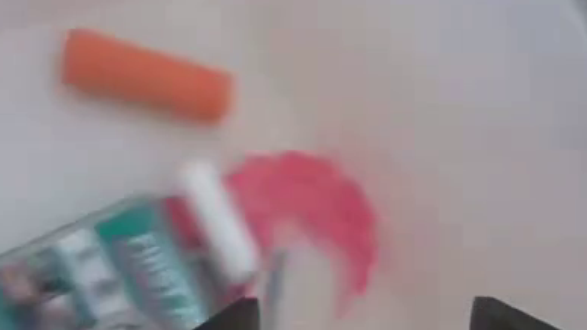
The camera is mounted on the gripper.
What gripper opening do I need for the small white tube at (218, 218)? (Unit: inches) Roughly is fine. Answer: 1 in wide.
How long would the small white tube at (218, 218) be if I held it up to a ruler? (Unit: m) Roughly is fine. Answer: Roughly 0.08 m.
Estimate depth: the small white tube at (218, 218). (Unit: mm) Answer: Somewhere near 296 mm.
